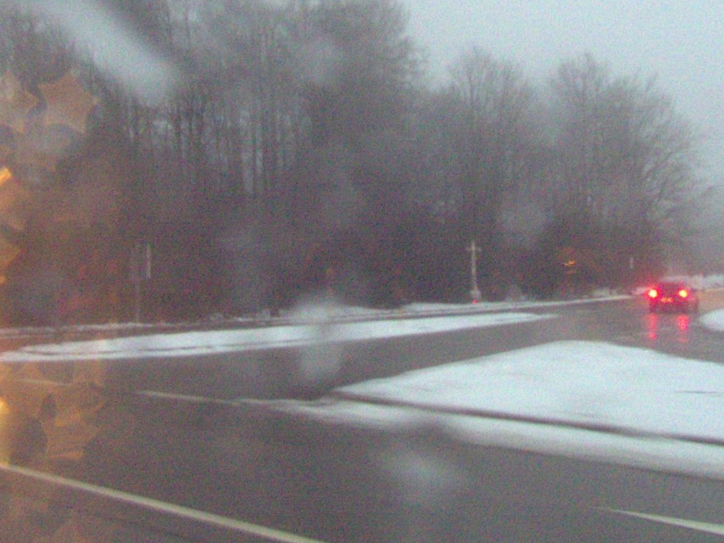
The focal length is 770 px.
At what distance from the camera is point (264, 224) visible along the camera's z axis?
1821 inches

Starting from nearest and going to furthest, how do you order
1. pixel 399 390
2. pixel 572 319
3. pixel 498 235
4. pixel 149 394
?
pixel 399 390 → pixel 149 394 → pixel 572 319 → pixel 498 235

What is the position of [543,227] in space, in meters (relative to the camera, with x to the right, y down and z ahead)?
(13.36, -3.20, 58.34)

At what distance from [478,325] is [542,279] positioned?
3056cm

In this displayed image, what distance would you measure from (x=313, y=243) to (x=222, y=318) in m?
8.45

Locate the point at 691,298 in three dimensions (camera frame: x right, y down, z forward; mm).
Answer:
(14961, 1235, 36539)

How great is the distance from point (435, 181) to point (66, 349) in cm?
1597

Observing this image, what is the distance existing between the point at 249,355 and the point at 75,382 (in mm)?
5342

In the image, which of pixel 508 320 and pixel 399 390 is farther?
pixel 508 320

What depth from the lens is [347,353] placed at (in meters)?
16.8

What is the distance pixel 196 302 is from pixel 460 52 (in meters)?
37.6

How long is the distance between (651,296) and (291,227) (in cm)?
1886

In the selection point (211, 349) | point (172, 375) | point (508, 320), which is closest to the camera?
point (172, 375)

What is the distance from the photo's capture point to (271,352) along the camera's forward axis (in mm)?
17866

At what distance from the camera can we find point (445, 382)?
33.0ft

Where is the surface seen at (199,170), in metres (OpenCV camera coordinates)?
(-8.09, -4.88, 37.62)

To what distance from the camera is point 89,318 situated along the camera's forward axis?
117 ft

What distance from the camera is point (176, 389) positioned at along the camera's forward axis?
1139cm

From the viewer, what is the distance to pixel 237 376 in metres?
12.7

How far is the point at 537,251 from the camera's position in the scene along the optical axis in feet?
187

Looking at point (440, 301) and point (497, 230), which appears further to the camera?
point (497, 230)

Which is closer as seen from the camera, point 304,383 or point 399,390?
point 399,390

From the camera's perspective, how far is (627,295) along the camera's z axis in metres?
65.0
